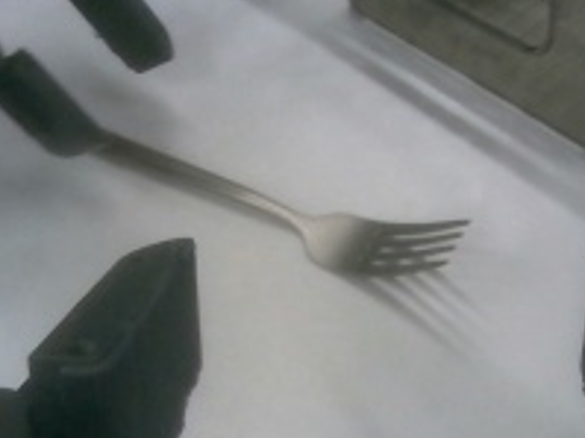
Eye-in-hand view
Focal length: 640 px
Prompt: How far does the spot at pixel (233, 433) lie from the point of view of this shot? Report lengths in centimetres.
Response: 18.7 cm.

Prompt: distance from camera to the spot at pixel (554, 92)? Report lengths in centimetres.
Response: 21.6 cm.

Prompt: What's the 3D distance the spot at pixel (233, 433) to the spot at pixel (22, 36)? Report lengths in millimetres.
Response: 253 mm.

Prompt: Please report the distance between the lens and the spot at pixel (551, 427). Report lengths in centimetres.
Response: 16.8 cm.

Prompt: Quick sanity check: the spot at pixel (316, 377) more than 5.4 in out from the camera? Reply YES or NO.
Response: YES.

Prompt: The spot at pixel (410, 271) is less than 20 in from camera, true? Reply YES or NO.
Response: YES.

